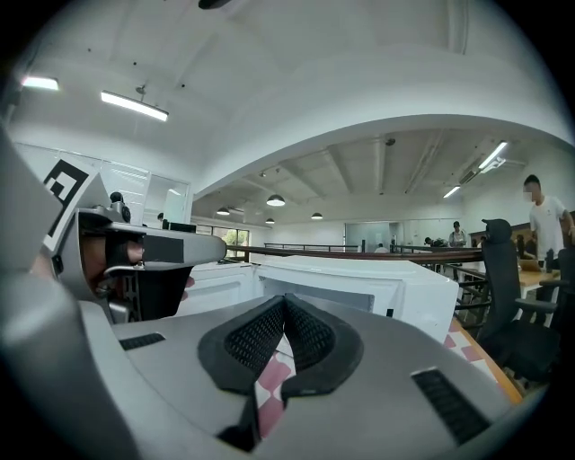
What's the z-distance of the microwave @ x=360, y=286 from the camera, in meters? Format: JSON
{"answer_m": 0.223}

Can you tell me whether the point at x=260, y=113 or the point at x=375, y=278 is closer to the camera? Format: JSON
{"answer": "point at x=375, y=278"}

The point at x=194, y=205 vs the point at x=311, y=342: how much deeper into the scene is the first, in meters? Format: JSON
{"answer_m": 4.224}

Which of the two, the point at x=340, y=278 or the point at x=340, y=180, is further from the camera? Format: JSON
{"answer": "point at x=340, y=180"}

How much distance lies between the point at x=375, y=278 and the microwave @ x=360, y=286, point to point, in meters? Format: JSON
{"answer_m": 0.032}

